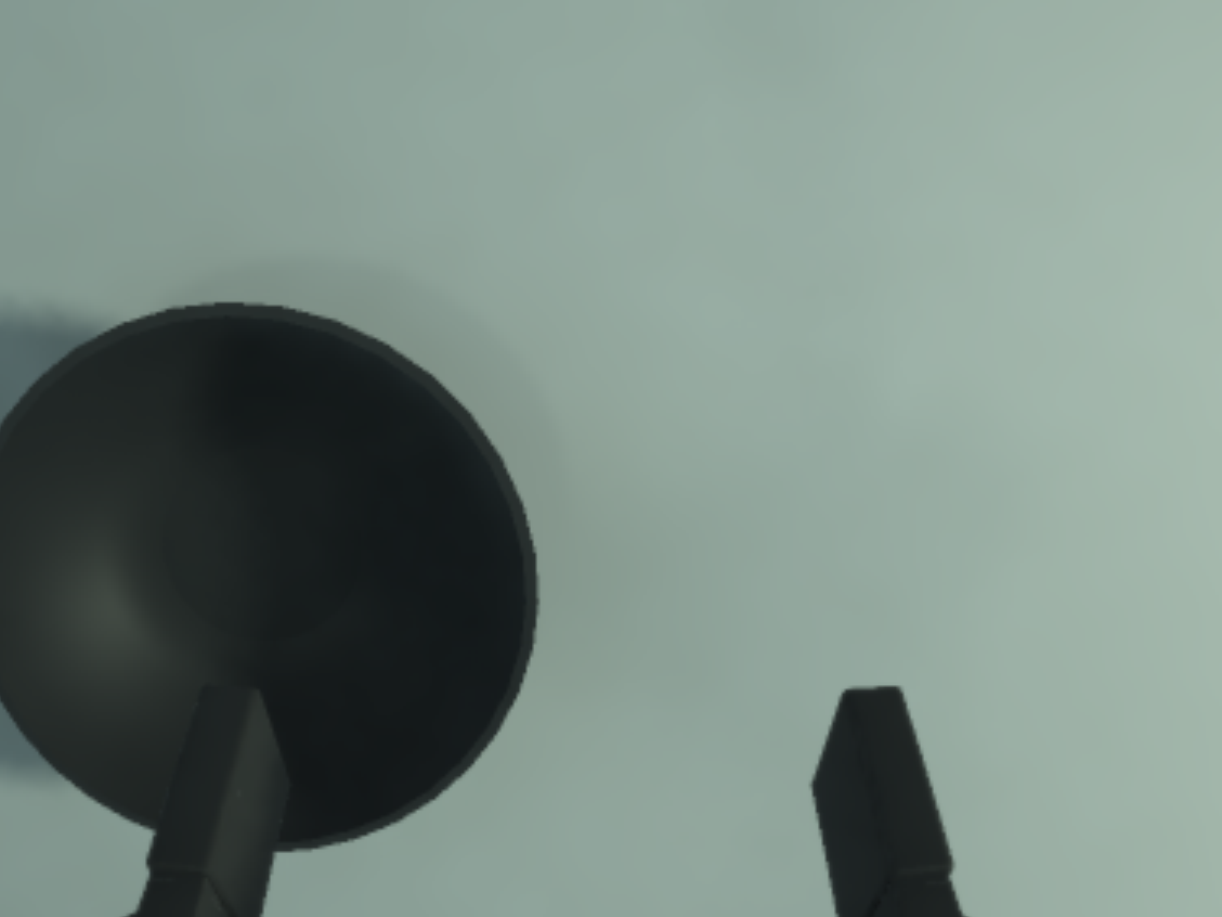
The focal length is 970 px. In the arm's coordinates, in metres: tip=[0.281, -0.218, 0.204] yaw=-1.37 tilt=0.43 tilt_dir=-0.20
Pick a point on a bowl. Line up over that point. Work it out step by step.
Bowl: pixel (251, 564)
Where the gripper would land: (471, 516)
Error right in the image ~ -0.058 m
Error up in the image ~ -0.019 m
Image right, in the arm's axes = (cos(yaw), sin(yaw)) = (cos(-1.37), sin(-1.37)) = (0.199, -0.980)
Image up, in the arm's axes = (-sin(yaw), cos(yaw)) = (0.980, 0.199)
Move = error right * image right + error up * image up = -0.058 * (0.199, -0.980) + (-0.019) * (0.980, 0.199) = (-0.030, 0.053) m
New position = tip + move = (0.281, -0.218) + (-0.030, 0.053) = (0.251, -0.165) m
Length of the move = sqrt((-0.030)**2 + 0.053**2) = 0.061 m
Lined up before moving (within 0.02 m)? 0.061 >= 0.02, so no
